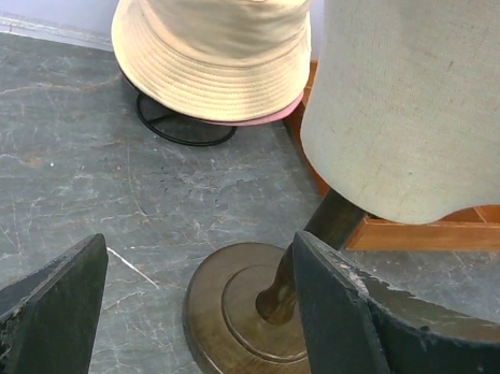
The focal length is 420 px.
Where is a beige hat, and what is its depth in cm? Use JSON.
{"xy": [212, 32], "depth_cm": 41.9}
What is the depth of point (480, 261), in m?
0.518
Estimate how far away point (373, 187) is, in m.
0.205
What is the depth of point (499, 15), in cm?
13.0
